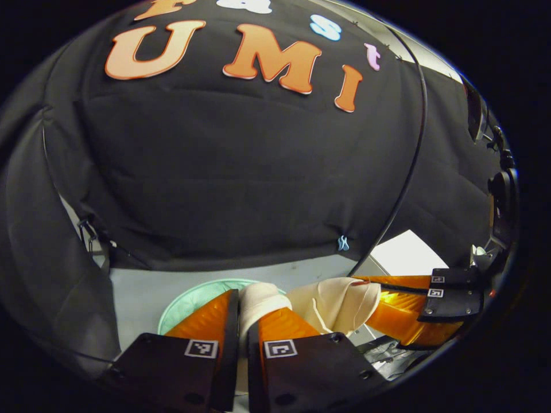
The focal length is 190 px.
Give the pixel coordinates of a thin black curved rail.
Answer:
(411,172)

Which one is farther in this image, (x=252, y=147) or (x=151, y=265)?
(x=151, y=265)

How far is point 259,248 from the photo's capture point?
0.997 meters

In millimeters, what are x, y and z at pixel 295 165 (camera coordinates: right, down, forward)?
(86, -186, 720)

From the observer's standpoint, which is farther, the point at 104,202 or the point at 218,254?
the point at 218,254

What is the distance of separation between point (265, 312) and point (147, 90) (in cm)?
63.8

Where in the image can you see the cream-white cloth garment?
[336,301]

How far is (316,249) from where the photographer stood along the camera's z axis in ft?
3.715

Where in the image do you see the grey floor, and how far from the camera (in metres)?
[140,293], 0.648 metres

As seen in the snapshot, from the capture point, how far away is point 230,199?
72.0 cm

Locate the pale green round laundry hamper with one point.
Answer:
[198,293]

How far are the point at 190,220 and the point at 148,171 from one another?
306 millimetres

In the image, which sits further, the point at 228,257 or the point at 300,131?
the point at 228,257

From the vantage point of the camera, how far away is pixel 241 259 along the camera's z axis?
3.251ft

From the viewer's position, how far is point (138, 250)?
0.721 metres

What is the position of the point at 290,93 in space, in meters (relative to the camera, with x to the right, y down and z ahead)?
(0.074, -0.450, 0.535)

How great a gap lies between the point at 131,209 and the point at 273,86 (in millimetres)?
760

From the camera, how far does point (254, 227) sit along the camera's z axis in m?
0.873

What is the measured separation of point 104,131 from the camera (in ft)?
1.126

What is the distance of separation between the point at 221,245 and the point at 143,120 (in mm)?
741

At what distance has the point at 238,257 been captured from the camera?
992 mm
